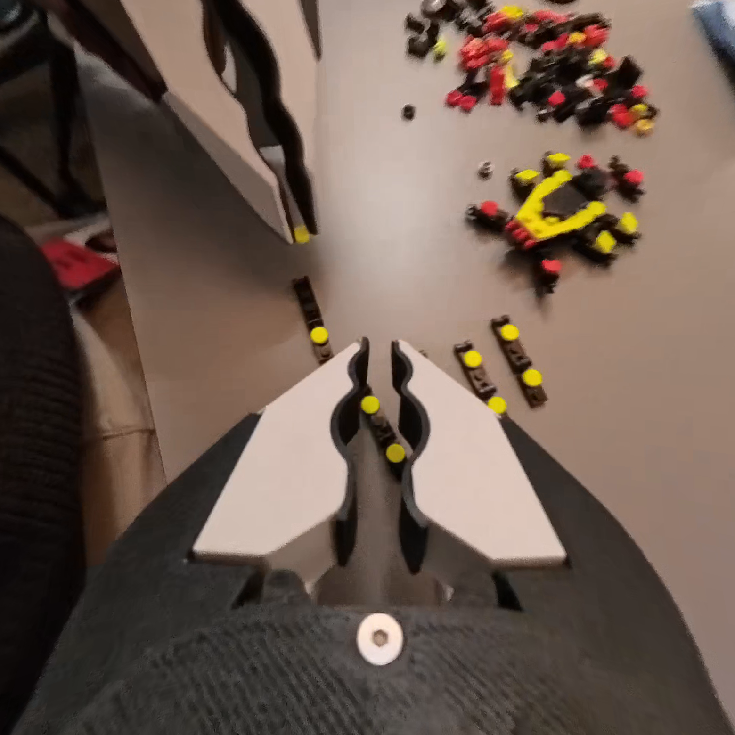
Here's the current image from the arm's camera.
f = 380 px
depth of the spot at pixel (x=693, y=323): 7.4 inches.
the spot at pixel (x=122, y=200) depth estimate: 8.5 inches.
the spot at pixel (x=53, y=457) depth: 6.1 inches.
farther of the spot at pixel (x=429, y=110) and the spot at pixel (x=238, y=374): The spot at pixel (x=429, y=110).
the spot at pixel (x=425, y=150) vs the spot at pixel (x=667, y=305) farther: The spot at pixel (x=425, y=150).
